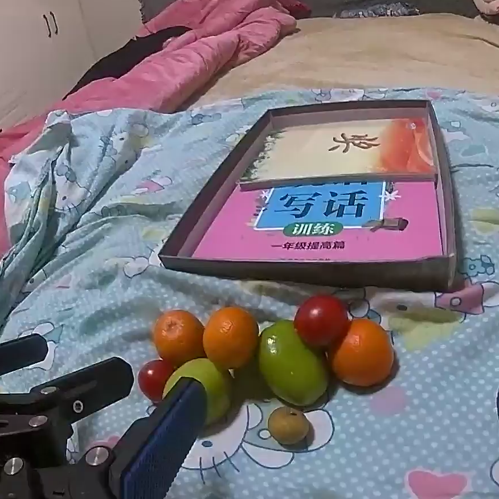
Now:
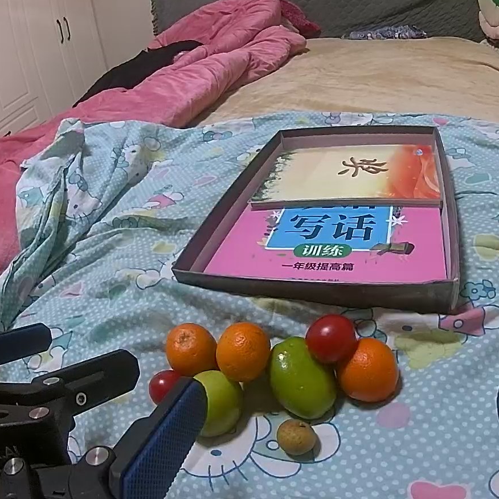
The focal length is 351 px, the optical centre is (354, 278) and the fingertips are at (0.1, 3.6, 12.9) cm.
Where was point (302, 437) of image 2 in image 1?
[293, 426]
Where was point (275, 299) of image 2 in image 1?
[264, 281]
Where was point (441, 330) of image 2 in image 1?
[438, 308]
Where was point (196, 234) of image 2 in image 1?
[183, 218]
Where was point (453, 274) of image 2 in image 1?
[449, 249]
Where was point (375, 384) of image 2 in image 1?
[369, 368]
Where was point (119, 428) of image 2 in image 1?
[111, 421]
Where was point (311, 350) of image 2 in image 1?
[301, 333]
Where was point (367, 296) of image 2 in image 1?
[359, 275]
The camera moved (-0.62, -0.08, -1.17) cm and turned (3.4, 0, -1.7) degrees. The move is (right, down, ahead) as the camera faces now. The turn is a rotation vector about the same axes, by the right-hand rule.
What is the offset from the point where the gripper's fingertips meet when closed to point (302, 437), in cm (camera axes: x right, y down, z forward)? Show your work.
In image 1: (293, 426)
Lens distortion: large, but it mostly cancels out here
Without the rotation = (293, 426) rotated by (-3.4, 0, 1.7) degrees = (287, 449)
Disparity in x = 287 - 302 = -15 px
Pixels from centre = 287 - 354 = -67 px
Depth = (focal length · move right - pixels from centre · move ahead) / disparity = (351 · (-0.62) - (-67) · (-1.17)) / (-15) = (-217.62 - 78.39) / (-15) = -296.01 / (-15) = 19.7 cm
Right of the camera ≈ -3.2 cm
Down from the camera ≈ 9.8 cm
From the fingertips = (right, down, depth) - fingertips = (-3.2, 9.8, 19.7) - (0.1, 3.6, 12.9) = (-3.3, 6.2, 6.8) cm
Between the fingers? no
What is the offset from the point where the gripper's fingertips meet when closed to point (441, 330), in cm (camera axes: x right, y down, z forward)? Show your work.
In image 1: (438, 308)
Lens distortion: small
Without the rotation = (438, 308) rotated by (-3.4, 0, 1.7) degrees = (437, 332)
Disparity in x = 437 - 441 = -4 px, too small to triangulate
Depth ≈ 23.5 cm
Right of the camera ≈ 6.0 cm
Down from the camera ≈ 3.6 cm
From the fingertips = (right, down, depth) - fingertips = (6.0, 3.6, 23.5) - (0.1, 3.6, 12.9) = (5.9, 0.0, 10.6) cm
Between the fingers? no
